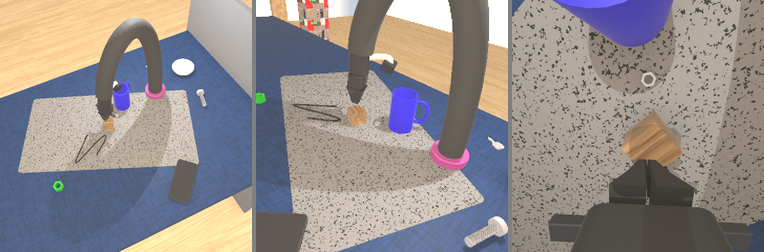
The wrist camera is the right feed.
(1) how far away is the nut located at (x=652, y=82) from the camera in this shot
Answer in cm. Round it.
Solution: 15 cm
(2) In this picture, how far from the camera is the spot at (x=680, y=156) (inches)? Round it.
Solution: 7 in
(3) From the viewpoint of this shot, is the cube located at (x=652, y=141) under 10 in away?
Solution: yes
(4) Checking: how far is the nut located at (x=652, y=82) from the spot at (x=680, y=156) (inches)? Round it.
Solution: 4 in
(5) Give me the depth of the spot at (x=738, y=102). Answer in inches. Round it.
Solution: 6 in
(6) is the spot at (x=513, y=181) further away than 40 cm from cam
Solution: no
